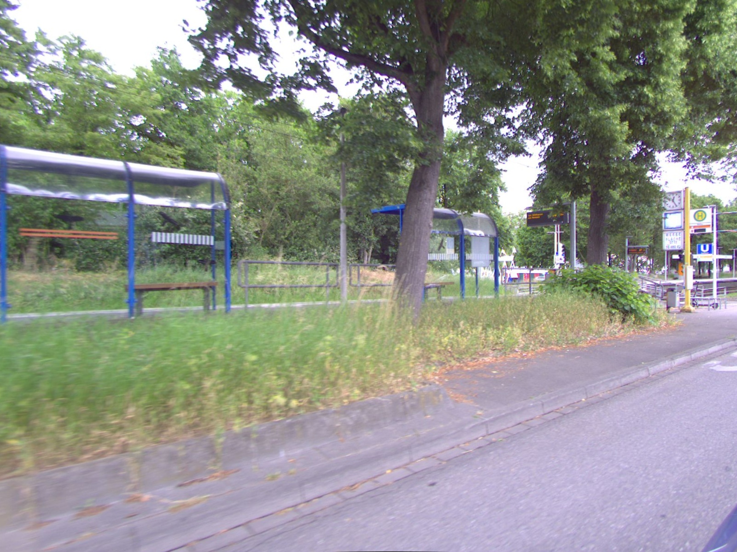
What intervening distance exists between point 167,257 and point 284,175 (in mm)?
6455

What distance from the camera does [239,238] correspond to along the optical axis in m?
20.7

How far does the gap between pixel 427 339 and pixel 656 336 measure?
6.20 m

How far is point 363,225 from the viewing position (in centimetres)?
2538

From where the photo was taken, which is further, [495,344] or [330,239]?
[330,239]

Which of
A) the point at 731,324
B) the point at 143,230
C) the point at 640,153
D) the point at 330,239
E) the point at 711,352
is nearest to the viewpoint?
the point at 711,352

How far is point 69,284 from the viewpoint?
1577 centimetres

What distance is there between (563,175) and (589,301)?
2.95m

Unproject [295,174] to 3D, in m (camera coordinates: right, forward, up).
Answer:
(-3.54, 22.55, 4.80)

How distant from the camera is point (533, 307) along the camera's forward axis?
8.90 metres

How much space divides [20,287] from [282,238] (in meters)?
10.9

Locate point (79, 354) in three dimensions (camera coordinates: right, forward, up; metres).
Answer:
(-2.77, 4.55, -0.73)

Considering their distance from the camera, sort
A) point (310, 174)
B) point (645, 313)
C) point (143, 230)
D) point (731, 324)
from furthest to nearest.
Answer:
point (310, 174), point (143, 230), point (731, 324), point (645, 313)

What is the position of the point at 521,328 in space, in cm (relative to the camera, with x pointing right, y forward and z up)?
(251, 737, -83)

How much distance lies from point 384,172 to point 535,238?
135ft

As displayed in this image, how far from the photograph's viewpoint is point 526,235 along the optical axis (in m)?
45.6

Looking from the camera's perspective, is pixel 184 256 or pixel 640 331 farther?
pixel 184 256

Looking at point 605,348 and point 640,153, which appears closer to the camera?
point 605,348

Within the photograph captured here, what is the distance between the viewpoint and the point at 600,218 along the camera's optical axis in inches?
497

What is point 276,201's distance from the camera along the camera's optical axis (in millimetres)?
23951

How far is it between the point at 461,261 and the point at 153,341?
9.14 meters

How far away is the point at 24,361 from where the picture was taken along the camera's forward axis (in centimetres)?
451

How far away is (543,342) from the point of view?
27.6 feet
